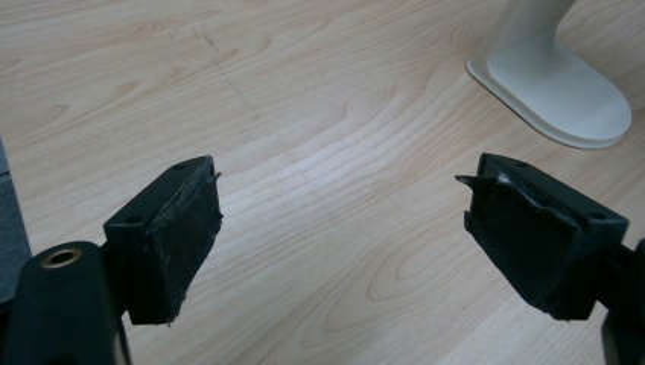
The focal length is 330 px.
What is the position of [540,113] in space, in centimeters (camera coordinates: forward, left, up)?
(26.6, -17.7, 5.6)

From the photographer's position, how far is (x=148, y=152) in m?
0.22

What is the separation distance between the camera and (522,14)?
0.26 m

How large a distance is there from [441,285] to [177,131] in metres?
0.20

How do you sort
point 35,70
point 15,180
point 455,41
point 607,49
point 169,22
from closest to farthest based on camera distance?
point 15,180 → point 35,70 → point 169,22 → point 455,41 → point 607,49

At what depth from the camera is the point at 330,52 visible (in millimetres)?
293

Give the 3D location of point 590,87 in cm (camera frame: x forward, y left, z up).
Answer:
(29.0, -23.8, 8.5)

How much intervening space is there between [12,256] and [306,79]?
935mm

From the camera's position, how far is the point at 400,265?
20.0 centimetres

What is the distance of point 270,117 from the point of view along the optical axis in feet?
0.81

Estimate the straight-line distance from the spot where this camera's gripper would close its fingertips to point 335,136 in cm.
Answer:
14.1

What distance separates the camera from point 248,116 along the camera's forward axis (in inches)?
9.68

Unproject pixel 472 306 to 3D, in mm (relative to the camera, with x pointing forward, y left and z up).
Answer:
(192, -87, -72)

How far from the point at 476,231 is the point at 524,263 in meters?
0.02

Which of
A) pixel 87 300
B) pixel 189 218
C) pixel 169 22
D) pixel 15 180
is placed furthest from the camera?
pixel 169 22

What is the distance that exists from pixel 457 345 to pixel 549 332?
0.06 meters

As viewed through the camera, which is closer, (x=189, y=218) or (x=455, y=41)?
(x=189, y=218)

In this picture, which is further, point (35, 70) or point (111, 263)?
point (35, 70)

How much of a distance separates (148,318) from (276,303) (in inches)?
4.45

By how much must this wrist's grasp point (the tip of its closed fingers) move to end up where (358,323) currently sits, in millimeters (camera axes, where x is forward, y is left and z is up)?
(73, -15, -82)

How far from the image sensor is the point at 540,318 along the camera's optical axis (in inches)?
7.56

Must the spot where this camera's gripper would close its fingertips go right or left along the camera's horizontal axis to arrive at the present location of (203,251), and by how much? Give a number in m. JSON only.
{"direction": "left", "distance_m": 0.039}

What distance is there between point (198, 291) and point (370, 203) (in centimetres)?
11.6

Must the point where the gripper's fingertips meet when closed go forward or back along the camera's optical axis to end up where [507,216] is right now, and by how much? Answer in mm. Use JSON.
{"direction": "back", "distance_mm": 19}

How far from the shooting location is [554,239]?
0.07m

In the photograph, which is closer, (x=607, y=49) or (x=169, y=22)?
(x=169, y=22)

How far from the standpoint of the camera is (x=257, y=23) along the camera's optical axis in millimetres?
303
